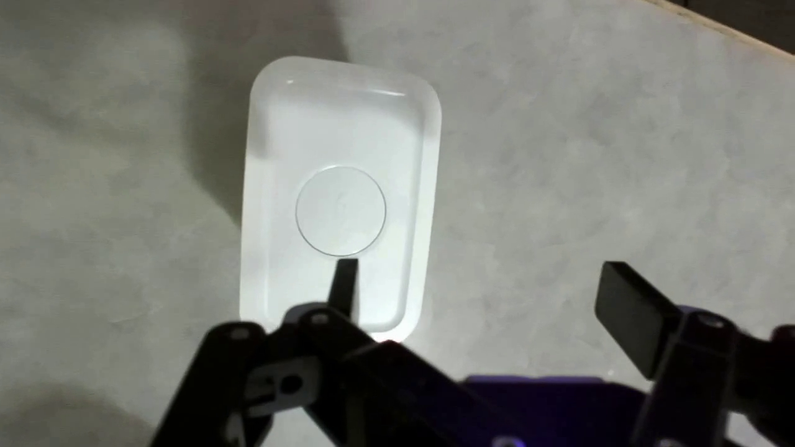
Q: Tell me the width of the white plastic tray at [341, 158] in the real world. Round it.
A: 11 cm
